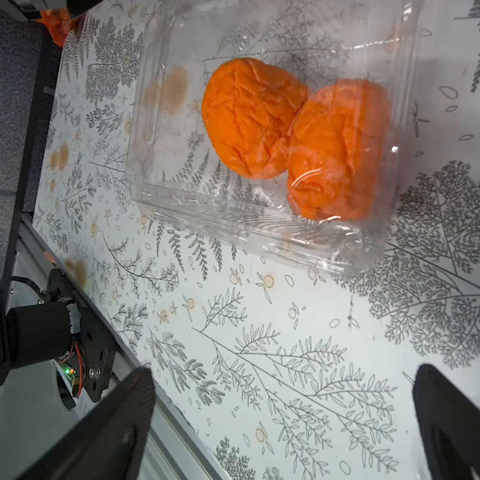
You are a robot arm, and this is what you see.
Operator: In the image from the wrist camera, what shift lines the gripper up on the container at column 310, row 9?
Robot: right: 1.9 cm and up: 10.7 cm
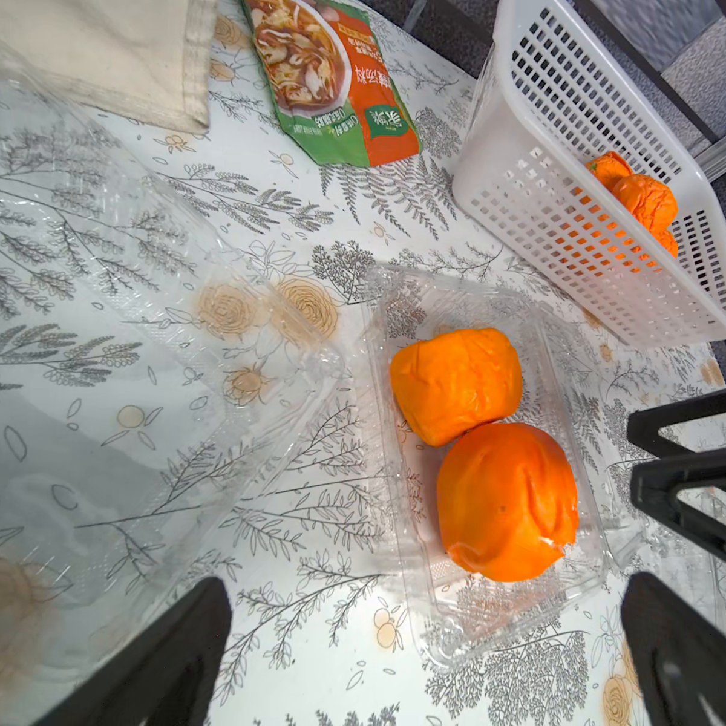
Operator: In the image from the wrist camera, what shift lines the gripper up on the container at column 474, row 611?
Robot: right: 3.0 cm and down: 13.5 cm
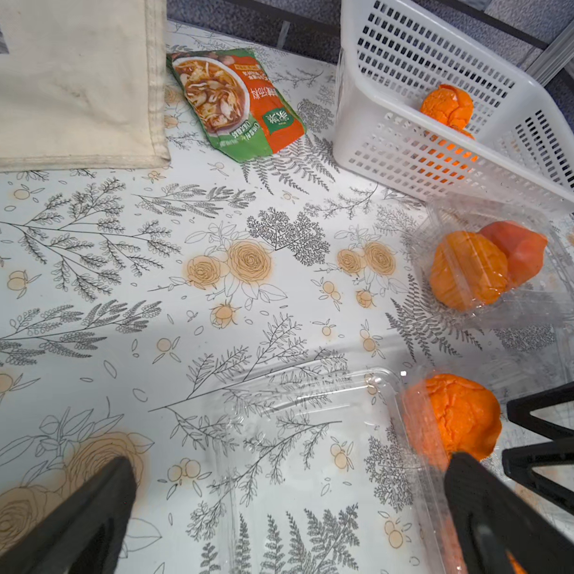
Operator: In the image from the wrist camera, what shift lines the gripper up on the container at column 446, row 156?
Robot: right: 16.9 cm and up: 4.8 cm
